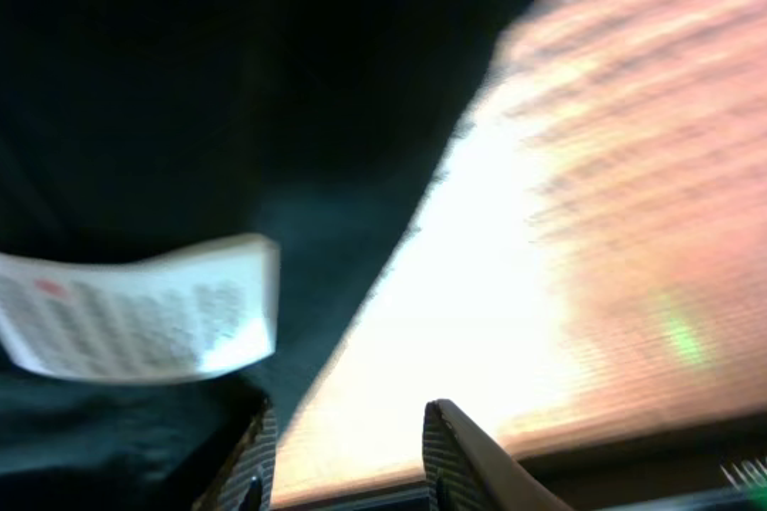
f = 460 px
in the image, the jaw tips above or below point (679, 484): above
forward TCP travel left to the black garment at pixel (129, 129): 0.8 cm
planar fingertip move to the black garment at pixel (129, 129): 3.7 cm left, 5.8 cm up
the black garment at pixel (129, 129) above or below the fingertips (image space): above
